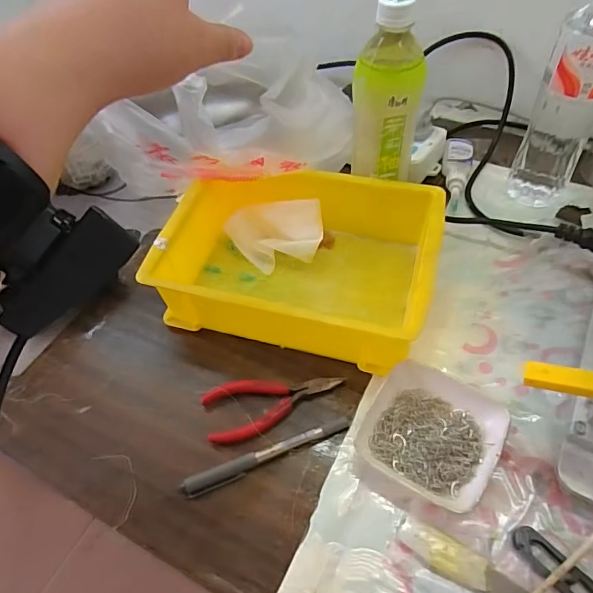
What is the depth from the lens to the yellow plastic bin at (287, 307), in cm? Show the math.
Opposite edges: (136, 272), (436, 272)
Real size across the view ≈ 28.7 cm
Size in the image = 436 - 136 = 300 px
Focal length ≈ 470 px
Depth = focal length · real size / size in the image = 470 · 28.7 / 300 = 45.0 cm
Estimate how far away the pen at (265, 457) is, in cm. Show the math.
Opposite edges: (181, 491), (351, 423)
Real size across the view ≈ 14.2 cm
Size in the image = √((351 - 181)² + (491 - 423)²) = 183 px
Depth = focal length · real size / size in the image = 470 · 14.2 / 183 = 36.5 cm
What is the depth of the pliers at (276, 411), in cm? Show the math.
Opposite edges: (203, 405), (343, 378)
Real size across the view ≈ 12.0 cm
Size in the image = √((343 - 203)² + (405 - 378)²) = 143 px
Depth = focal length · real size / size in the image = 470 · 12.0 / 143 = 39.4 cm
